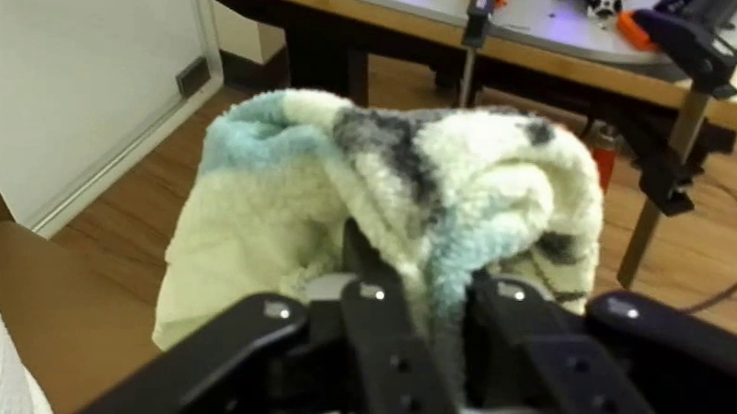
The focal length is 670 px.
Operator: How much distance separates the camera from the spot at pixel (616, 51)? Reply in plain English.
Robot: Close to 20.5 in.
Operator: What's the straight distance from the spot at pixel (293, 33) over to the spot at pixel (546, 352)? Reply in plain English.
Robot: approx 24.9 in
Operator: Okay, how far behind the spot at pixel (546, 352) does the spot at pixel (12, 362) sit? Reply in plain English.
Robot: Approximately 13.2 in.
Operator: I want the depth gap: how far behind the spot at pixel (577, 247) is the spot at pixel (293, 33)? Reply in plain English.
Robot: It's 20.9 in deeper.
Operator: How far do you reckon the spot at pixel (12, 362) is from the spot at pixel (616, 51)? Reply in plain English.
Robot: 19.1 in
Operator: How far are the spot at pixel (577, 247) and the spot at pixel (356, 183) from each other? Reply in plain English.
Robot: I'd say 2.2 in.
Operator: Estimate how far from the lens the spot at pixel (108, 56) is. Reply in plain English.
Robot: 55.9 in or so.
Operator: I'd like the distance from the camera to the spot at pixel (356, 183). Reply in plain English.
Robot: Depth: 5.7 in.
